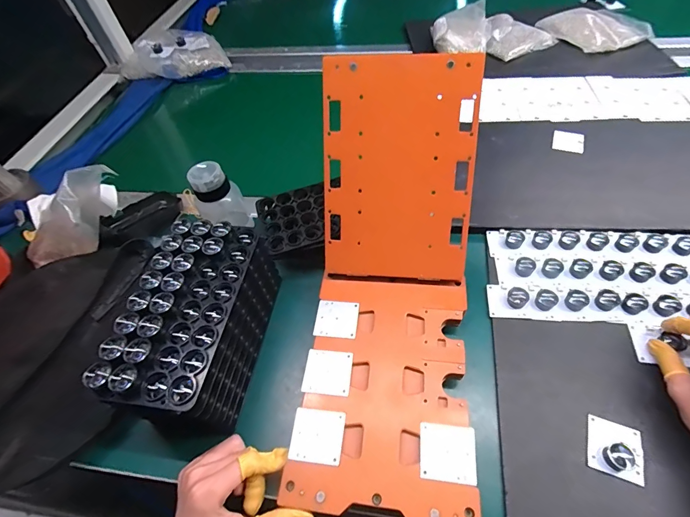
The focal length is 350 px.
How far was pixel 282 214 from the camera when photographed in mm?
472

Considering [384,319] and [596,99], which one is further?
[596,99]

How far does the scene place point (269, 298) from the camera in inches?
17.53

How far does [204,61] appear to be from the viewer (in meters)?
0.812

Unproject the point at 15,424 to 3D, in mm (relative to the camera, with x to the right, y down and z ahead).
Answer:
(-347, 175, 383)

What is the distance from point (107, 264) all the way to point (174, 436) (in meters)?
0.245

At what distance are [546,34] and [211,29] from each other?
0.887m

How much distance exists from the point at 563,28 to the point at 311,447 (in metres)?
0.937

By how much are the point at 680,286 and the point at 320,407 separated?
438 millimetres

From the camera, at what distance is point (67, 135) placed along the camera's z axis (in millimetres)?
734

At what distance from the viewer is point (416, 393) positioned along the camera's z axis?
1.140ft

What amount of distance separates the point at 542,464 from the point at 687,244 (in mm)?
335

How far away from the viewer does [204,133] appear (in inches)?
35.35

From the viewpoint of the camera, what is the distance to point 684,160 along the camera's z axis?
0.502 meters

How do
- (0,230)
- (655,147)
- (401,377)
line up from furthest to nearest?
(0,230) → (655,147) → (401,377)

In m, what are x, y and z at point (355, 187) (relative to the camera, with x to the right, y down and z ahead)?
(0.012, -0.078, 0.389)

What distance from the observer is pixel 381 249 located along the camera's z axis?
16.00 inches

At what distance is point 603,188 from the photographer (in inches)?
19.62

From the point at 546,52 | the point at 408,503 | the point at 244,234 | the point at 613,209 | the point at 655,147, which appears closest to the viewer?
the point at 408,503

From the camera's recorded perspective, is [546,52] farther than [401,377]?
Yes

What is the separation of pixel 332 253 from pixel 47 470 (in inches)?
13.89

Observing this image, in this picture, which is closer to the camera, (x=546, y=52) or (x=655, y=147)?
(x=655, y=147)

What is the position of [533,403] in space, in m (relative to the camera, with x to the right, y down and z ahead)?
(0.193, 0.149, 0.359)
